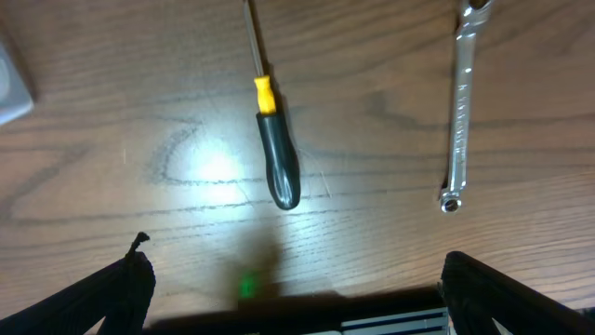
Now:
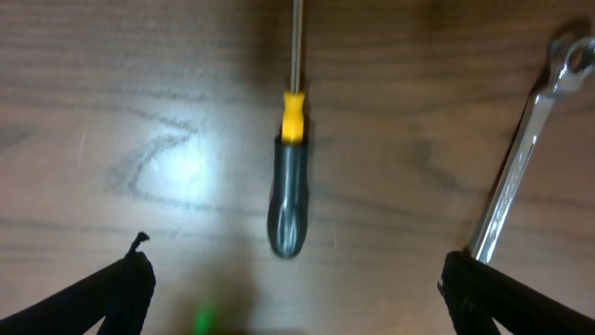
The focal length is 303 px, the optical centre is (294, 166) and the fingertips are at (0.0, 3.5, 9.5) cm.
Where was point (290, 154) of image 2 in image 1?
[269, 124]
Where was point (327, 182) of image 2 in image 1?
[310, 142]
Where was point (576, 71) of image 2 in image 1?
[479, 6]
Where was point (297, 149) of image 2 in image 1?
[273, 119]
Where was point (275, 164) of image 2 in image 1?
[261, 134]
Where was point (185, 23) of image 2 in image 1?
[174, 45]
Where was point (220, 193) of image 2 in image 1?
[230, 167]
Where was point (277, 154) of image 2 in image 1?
[260, 127]
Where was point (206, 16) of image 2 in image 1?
[187, 36]
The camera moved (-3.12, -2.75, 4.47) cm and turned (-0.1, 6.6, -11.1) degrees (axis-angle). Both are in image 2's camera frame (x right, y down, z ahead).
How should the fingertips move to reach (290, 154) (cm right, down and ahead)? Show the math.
In image 1: (269, 124)
Lens distortion: small
Without the rotation = (269, 124) rotated by (0.1, -6.6, 11.1) degrees = (242, 115)
Parallax in x = 242 - 290 = -48 px
Pixels from centre = 242 - 294 = -52 px
Depth = (focal length * move right - pixels from centre * move ahead) / parallax = (303 * (-3.12) - (-52) * 4.47) / (-48) = (-945.36 - (-232.44)) / (-48) = -712.92 / (-48) = 14.9 cm
Right of the camera = (x - centre x) * depth / focal length = (290 - 294) * 14.9 / 303 = -0.2 cm
Down from the camera = (y - centre y) * depth / focal length = (154 - 166) * 14.9 / 303 = -0.6 cm
From the fingertips = (right, down, depth) - fingertips = (-0.2, -0.6, 14.9) - (0.0, 3.5, 9.5) = (-0.2, -4.1, 5.4) cm
If I closed now, would that point be between the fingertips? no
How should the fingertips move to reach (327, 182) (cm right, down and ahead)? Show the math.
In image 1: (310, 142)
Lens distortion: small
Without the rotation = (310, 142) rotated by (0.1, -6.6, 11.1) degrees = (280, 142)
Parallax in x = 280 - 327 = -47 px
Pixels from centre = 280 - 294 = -14 px
Depth = (focal length * move right - pixels from centre * move ahead) / parallax = (303 * (-3.12) - (-14) * 4.47) / (-47) = (-945.36 - (-62.58)) / (-47) = -882.78 / (-47) = 18.8 cm
Right of the camera = (x - centre x) * depth / focal length = (327 - 294) * 18.8 / 303 = 2.0 cm
Down from the camera = (y - centre y) * depth / focal length = (182 - 166) * 18.8 / 303 = 1.0 cm
From the fingertips = (right, down, depth) - fingertips = (2.0, 1.0, 18.8) - (0.0, 3.5, 9.5) = (2.0, -2.5, 9.3) cm
If I closed now, would that point be between the fingertips? no
